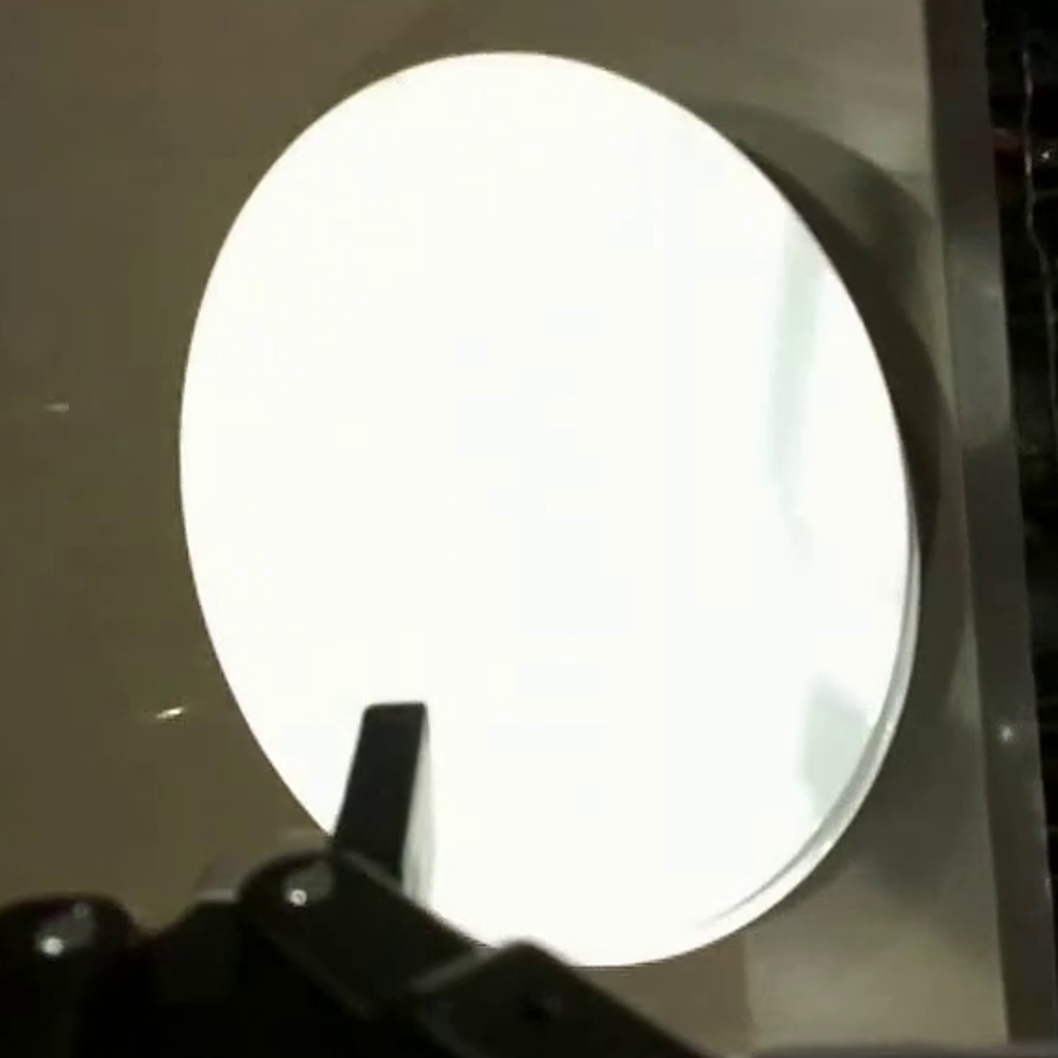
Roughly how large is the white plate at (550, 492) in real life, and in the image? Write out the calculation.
Actual span ≈ 20.6 cm
Edges: (467, 56), (624, 961)
Apparent span = sqrt((624 - 467)^2 + (961 - 56)^2) = 919 px
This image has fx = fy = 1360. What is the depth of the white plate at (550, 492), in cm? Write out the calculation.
Distance from the camera = focal length * actual span / apparent span = 1360 * 20.6 / 919 = 30.5 cm
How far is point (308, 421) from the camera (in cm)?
34.4
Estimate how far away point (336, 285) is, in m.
0.332
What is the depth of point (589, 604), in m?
0.313
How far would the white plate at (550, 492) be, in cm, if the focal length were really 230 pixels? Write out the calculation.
Distance from the camera = focal length * actual span / apparent span = 230 * 20.6 / 919 = 5.2 cm
